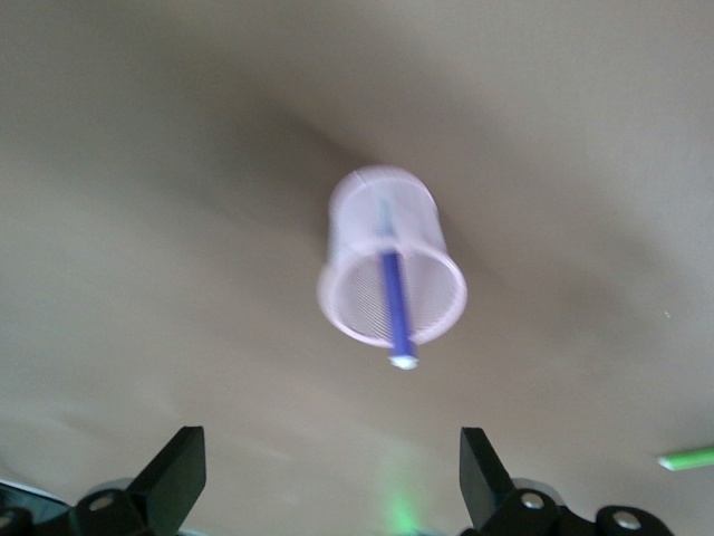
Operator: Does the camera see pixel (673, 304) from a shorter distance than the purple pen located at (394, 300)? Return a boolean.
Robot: false
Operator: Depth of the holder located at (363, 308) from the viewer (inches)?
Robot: Roughly 12.4 in from the viewpoint.
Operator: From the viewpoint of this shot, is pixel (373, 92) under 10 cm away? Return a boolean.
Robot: false
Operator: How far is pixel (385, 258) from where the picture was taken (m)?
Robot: About 0.330 m from the camera.
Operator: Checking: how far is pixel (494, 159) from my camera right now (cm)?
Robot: That's 32.1 cm.
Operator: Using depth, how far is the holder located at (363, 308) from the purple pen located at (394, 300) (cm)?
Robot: About 2.3 cm.
